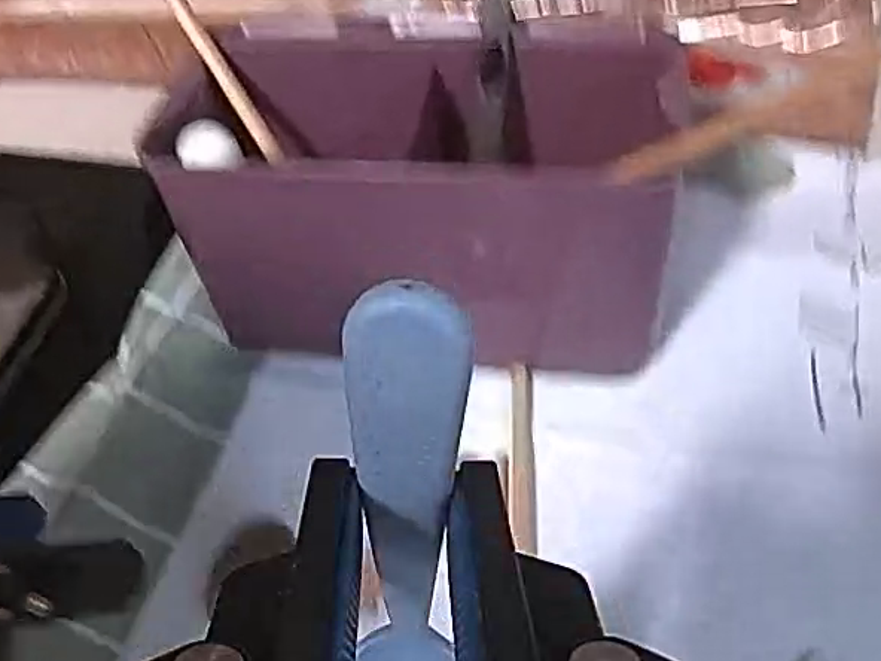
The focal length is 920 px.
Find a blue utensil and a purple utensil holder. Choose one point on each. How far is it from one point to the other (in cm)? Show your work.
Blue utensil: pixel (402, 338), depth ≈ 10.0 cm
Purple utensil holder: pixel (551, 256), depth ≈ 30.4 cm
Offset in the image plane ≈ 5.0 cm
Depth offset = 30.4 - 10.0 = 20.4 cm
Distance = √(offset in the image plane² + depth offset²) = √(5.0² + 20.4²) = 21.0 cm
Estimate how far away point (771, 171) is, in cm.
41.3
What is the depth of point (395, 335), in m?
0.100
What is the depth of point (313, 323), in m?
0.357
